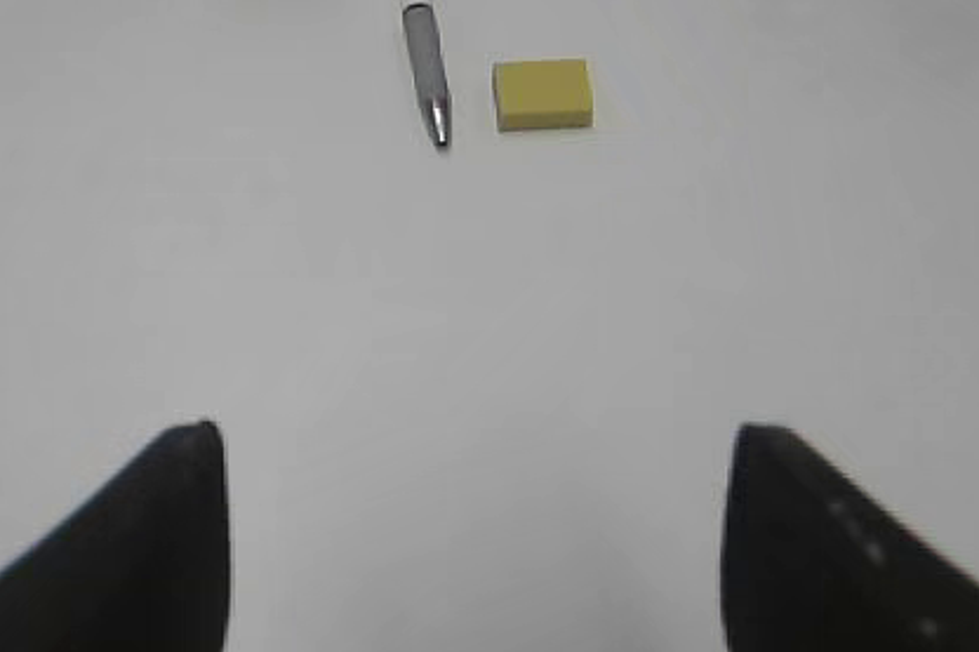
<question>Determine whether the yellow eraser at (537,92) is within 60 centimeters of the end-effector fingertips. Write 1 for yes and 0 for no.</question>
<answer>1</answer>
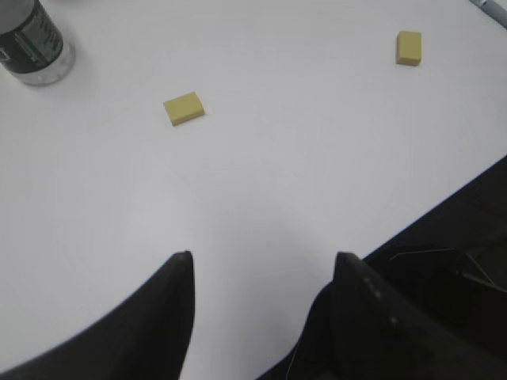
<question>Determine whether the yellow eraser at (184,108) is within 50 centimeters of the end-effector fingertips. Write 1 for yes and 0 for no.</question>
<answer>1</answer>
